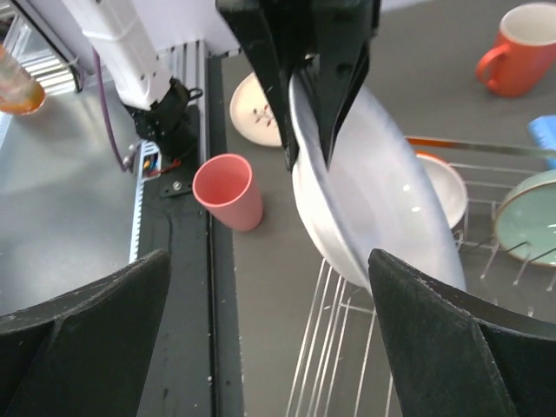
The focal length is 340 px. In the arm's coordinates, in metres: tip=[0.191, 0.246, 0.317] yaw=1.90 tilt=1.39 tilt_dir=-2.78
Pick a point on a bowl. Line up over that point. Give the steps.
Bowl: at (526, 215)
Where the gripper would land: (318, 349)
Error right in the image ≈ 0.229 m
Error up in the image ≈ 0.112 m
Image right, in the arm's axes = (cos(yaw), sin(yaw)) = (cos(1.90), sin(1.90)) = (-0.323, 0.946)
Image up, in the arm's axes = (-sin(yaw), cos(yaw)) = (-0.946, -0.323)
Move = error right * image right + error up * image up = 0.229 * (-0.323, 0.946) + 0.112 * (-0.946, -0.323) = (-0.180, 0.180) m
Goal = tip + move = (0.191, 0.246) + (-0.180, 0.180) = (0.011, 0.426) m
Distance to move = sqrt((-0.180)^2 + 0.180^2) = 0.255 m
Lined up to begin with (within 0.02 m)? 0.255 >= 0.02, so no
